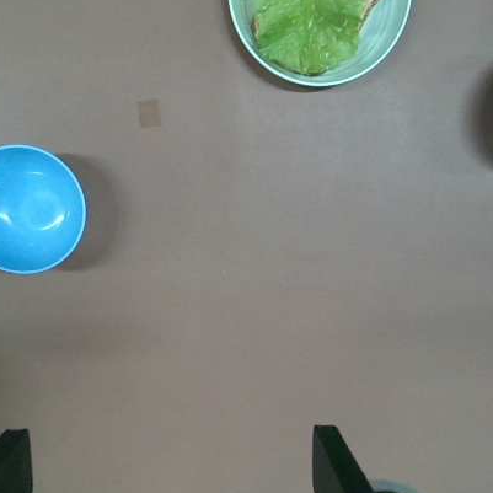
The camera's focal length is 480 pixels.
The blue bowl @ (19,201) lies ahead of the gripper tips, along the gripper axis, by 381 millimeters.
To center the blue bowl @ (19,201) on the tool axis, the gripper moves 199 millimeters left and 91 millimeters up.
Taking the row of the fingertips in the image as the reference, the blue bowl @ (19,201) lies above it.
